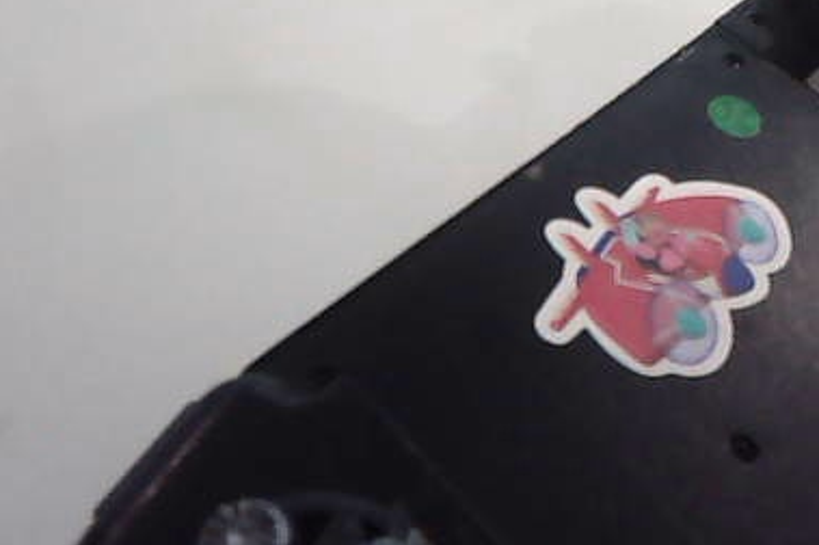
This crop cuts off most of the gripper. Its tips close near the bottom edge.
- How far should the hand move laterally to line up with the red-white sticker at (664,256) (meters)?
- Just about 0.04 m right.
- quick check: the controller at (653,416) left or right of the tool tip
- The controller at (653,416)? right.
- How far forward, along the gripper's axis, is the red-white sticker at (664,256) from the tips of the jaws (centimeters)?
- 7 cm from the fingertips.
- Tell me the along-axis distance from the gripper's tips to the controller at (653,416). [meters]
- Close to 0.04 m.
